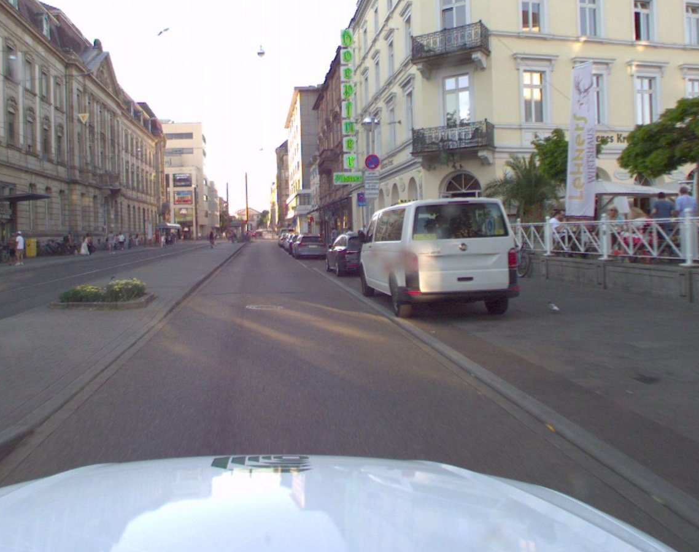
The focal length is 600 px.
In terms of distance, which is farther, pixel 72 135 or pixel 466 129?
pixel 72 135

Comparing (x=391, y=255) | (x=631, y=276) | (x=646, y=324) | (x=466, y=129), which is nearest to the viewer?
(x=646, y=324)

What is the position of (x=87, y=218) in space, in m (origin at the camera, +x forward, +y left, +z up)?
(52.70, 24.88, 5.37)

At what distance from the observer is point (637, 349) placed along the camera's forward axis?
24.0 ft

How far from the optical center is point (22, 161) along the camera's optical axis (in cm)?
3900

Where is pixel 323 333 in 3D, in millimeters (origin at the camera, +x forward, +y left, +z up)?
(8728, 444, -799)

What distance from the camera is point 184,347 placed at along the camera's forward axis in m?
7.60

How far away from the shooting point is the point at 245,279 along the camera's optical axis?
18.2 m

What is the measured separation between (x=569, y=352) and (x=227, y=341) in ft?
13.5

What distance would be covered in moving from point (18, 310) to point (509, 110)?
67.9 ft

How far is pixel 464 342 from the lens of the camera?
795 centimetres

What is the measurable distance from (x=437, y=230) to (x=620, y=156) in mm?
4456

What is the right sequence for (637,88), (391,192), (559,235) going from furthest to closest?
(391,192), (637,88), (559,235)

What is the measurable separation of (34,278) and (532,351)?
16.7 metres

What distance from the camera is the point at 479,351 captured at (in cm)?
736

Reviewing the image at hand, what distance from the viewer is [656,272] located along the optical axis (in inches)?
470

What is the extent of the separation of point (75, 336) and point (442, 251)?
574 centimetres

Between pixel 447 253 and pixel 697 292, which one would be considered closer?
pixel 447 253

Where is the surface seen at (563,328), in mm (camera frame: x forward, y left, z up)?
(8827, -2820, -671)

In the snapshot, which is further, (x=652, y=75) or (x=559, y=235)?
(x=652, y=75)

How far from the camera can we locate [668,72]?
92.6ft

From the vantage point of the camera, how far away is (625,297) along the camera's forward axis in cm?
1177

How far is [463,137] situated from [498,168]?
6.24 feet
